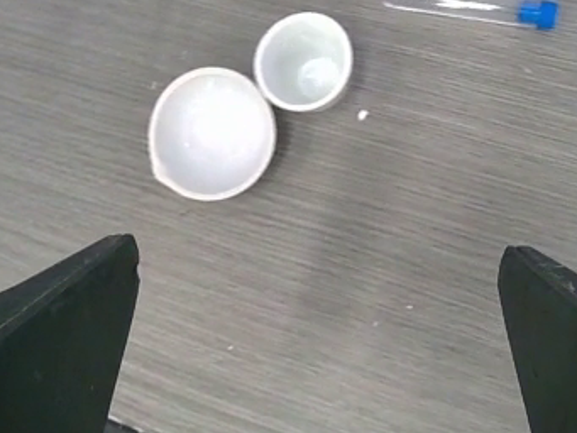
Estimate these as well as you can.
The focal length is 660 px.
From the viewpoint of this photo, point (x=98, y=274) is 131 mm away.
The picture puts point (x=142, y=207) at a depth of 356 mm.
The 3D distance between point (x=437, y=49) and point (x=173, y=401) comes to 223 mm.
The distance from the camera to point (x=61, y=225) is 368 mm.
